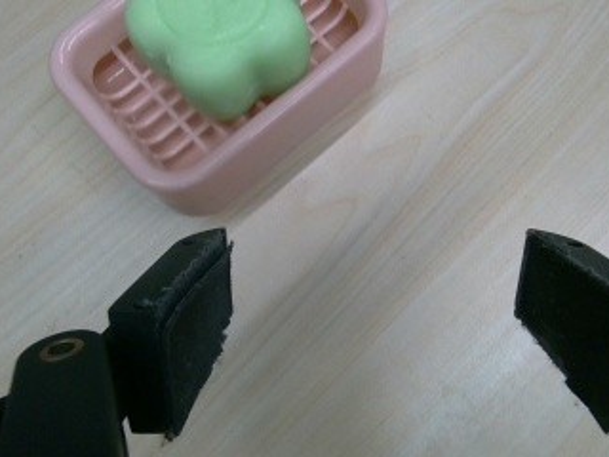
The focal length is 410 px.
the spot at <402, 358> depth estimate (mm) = 167
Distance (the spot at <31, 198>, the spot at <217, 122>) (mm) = 90
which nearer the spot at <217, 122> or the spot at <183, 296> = spot at <183, 296>
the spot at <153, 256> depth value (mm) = 181
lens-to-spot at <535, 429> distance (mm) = 158
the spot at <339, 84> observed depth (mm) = 167
